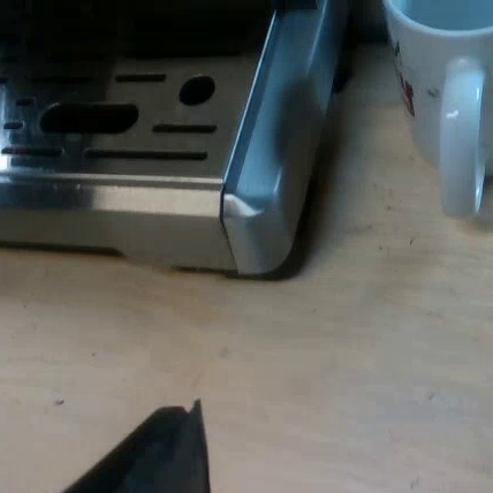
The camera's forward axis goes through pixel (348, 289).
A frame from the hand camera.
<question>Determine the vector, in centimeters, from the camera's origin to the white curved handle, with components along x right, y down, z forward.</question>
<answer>(4.7, -5.3, 29.1)</answer>
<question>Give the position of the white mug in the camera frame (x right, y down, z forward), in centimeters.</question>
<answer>(5.3, -9.3, 29.1)</answer>
